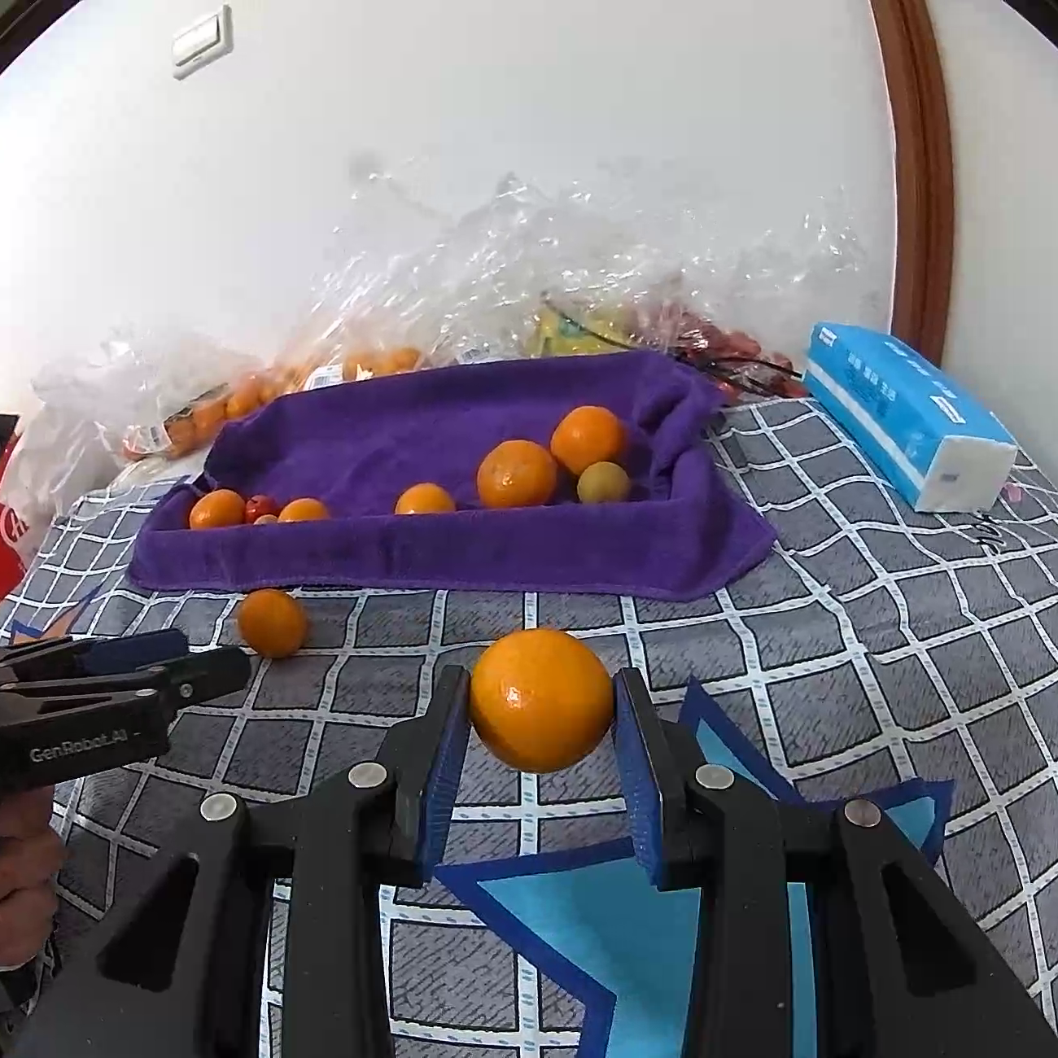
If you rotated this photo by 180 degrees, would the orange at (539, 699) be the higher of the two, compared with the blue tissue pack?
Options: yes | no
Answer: yes
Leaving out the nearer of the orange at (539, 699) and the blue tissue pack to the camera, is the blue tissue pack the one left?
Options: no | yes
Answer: yes
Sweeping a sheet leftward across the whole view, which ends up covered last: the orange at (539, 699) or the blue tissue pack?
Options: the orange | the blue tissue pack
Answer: the orange
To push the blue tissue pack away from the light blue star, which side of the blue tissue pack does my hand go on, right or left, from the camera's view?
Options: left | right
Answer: left
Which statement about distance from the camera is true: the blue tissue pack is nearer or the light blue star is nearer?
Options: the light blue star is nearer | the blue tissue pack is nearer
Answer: the light blue star is nearer
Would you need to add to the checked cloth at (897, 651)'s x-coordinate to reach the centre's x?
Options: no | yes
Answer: no
